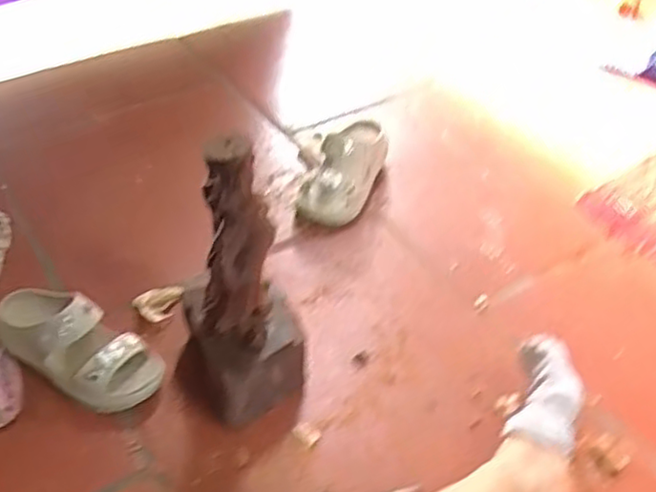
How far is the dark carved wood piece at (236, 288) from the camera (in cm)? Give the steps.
Edge pixels: (203, 152), (270, 410)
Actual span ≈ 30.3 cm
Span in pixels = √((270 − 203)² + (410 − 152)²) = 267 px
Focal length ≈ 670 px
Depth = focal length × actual span / span in pixels = 670 × 30.3 / 267 = 76.0 cm
